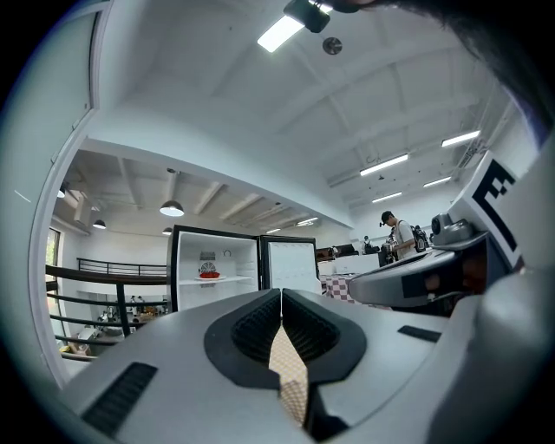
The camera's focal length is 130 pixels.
Say which is nearer to the lens: the fridge at <215, 277> or pixel <336, 317>. Tell me briefly. -> Pretty sure it's pixel <336, 317>.
Can you estimate how far pixel <291, 329> is from the fridge at <215, 277>? In millimeters, please. No need to be exact. Tell me briefly. -> Straight line: 602 millimetres.
Is pixel <385, 170> more in the foreground than pixel <219, 142>? (Y/N) -> N
What's the depth to pixel <229, 274>? In millimeters, please. No need to be exact. Tell me briefly. -> About 741 millimetres from the camera.
How far do you reckon pixel <211, 201> is from pixel <229, 274>? In millimeters, please. No need to be exact. Tell me briefly. -> Straight line: 4465 millimetres.
Is pixel <291, 329> further away from the camera than pixel <199, 159>? (Y/N) -> N
Guess how far pixel <211, 201> is from the lens. In millimeters, please. No need to be exact. Tell me briefly. -> Maybe 4461 millimetres.
